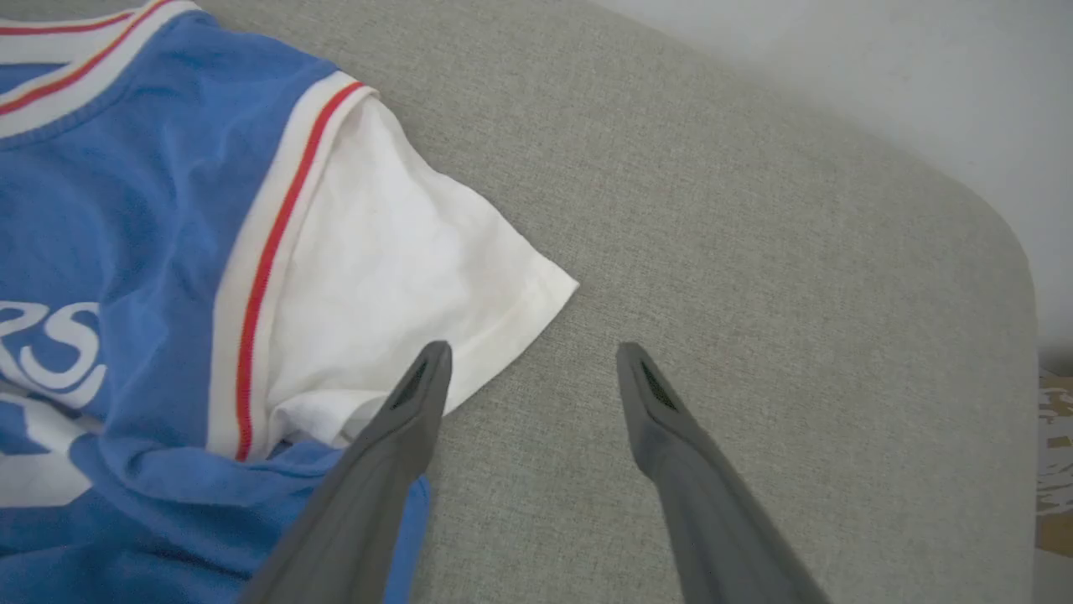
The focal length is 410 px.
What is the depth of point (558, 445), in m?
0.174
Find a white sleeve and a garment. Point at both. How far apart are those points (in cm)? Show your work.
White sleeve: pixel (415, 271), depth: about 17.1 cm
Garment: pixel (247, 252), depth: about 15.7 cm
Gap in the image plane: about 6.1 cm
Depth gap = 17.1 - 15.7 = 1.4 cm
Straight-line distance = sqrt(gap in the image plane^2 + depth gap^2) = sqrt(6.1^2 + 1.4^2) = 6.3 cm
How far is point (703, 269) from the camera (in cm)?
21.0
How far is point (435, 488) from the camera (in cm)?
16.1
